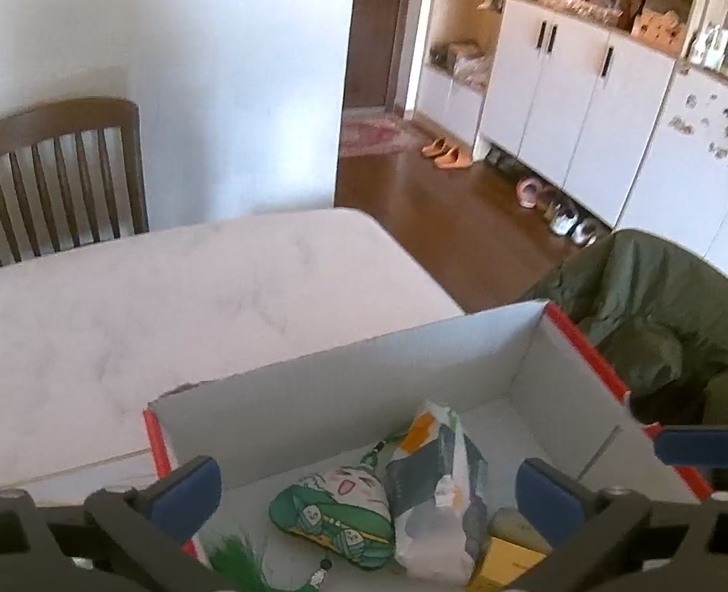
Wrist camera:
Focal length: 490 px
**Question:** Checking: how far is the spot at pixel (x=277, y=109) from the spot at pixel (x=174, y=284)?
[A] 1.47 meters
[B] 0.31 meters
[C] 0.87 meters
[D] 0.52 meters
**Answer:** C

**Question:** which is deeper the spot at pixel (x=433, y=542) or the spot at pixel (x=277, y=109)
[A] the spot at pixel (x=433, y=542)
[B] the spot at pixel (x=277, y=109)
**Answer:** B

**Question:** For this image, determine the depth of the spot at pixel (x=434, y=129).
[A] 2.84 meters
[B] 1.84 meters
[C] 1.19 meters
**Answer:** A

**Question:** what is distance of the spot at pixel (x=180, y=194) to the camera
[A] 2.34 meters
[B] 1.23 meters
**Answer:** B

